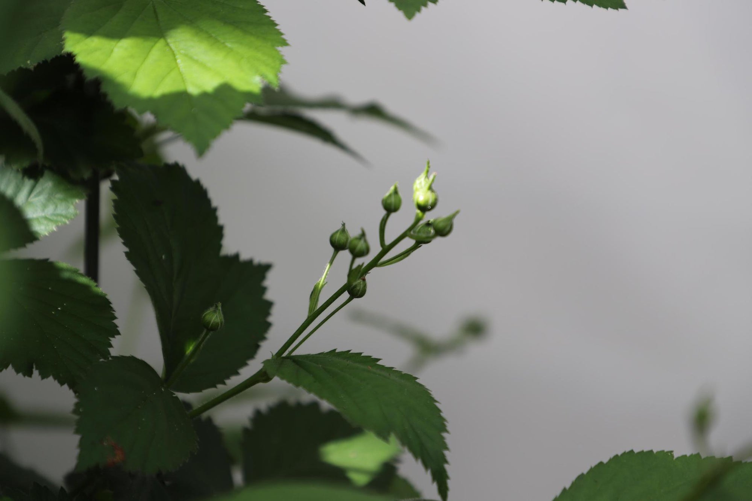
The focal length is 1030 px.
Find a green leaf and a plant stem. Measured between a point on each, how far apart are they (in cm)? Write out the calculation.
Green leaf: pixel (188, 272), depth ≈ 56.0 cm
Plant stem: pixel (303, 326), depth ≈ 47.6 cm
Difference across the image ≈ 7.1 cm
Depth difference = 56.0 − 47.6 = 8.4 cm
Total distance = √(difference across the image² + depth difference²) = √(7.1² + 8.4²) = 11.0 cm
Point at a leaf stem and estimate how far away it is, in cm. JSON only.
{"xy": [319, 325], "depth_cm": 50.5}
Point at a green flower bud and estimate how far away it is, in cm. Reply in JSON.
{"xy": [425, 191], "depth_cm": 47.3}
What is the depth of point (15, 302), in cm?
50.9
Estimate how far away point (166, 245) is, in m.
0.547
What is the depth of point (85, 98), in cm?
55.6
